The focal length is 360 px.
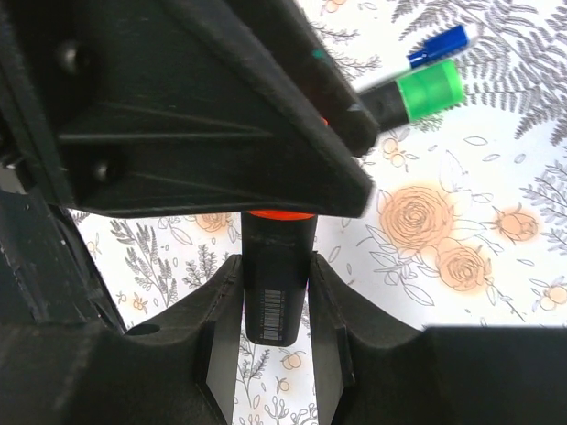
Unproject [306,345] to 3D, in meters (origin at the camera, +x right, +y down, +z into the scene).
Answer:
(0.016, 0.092, 0.247)

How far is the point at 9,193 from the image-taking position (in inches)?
12.57

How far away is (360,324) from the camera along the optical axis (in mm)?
77

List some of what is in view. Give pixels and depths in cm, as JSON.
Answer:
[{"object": "black marker", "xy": [276, 309], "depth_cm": 14.7}]

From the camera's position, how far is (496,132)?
0.700ft

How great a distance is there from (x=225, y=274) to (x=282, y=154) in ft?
0.151

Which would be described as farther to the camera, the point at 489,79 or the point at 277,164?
the point at 489,79

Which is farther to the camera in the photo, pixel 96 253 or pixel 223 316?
pixel 96 253

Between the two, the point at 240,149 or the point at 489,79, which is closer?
the point at 240,149

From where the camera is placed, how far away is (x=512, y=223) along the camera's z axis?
21.1 cm

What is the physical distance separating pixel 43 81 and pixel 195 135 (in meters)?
0.033

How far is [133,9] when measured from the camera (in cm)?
7.3

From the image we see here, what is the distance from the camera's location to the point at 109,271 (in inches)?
11.50

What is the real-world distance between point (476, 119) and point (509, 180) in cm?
4.1

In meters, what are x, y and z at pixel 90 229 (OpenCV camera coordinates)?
(-0.161, 0.014, 0.296)

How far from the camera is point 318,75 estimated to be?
0.110 meters

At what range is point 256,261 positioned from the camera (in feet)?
0.437

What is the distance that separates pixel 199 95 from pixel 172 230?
0.671 feet
